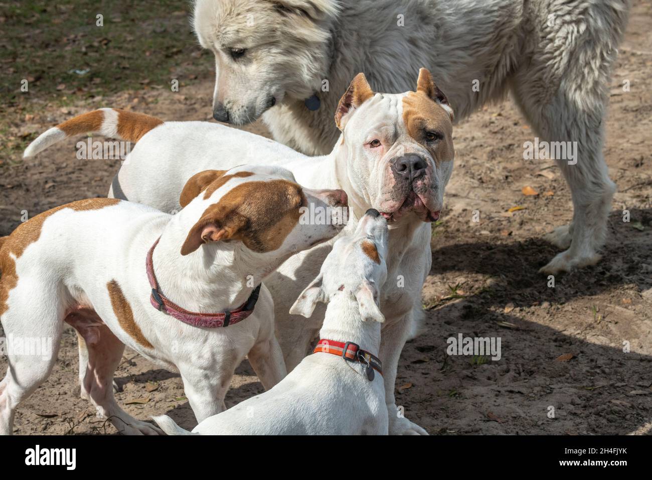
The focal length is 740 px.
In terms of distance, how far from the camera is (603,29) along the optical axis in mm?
5320

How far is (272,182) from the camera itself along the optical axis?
3320mm

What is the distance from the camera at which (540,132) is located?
18.6ft

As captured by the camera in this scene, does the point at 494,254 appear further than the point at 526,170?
No

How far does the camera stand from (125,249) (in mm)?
3600

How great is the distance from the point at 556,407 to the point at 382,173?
1778 mm

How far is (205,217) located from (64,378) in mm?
2180

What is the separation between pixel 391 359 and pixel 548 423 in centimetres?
93

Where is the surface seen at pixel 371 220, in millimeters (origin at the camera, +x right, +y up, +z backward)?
(209, 88, -3354)

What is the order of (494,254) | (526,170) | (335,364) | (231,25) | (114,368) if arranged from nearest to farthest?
1. (335,364)
2. (114,368)
3. (231,25)
4. (494,254)
5. (526,170)

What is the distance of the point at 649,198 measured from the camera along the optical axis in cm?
634

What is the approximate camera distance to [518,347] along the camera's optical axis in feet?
15.8

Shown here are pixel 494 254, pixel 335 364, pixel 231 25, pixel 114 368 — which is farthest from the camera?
pixel 494 254

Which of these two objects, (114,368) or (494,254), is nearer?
(114,368)

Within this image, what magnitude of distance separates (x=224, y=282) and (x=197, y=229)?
0.35 m

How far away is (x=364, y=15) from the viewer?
5.09m

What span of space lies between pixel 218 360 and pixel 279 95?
2.36 metres

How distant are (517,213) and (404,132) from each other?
320cm

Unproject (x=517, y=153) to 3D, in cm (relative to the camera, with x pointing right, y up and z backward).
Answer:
(190, 85, -730)

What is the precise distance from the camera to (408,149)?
134 inches

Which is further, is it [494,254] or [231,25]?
[494,254]

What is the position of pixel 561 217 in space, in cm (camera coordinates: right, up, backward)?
(204, 20, -639)

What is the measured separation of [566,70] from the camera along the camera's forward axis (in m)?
5.39
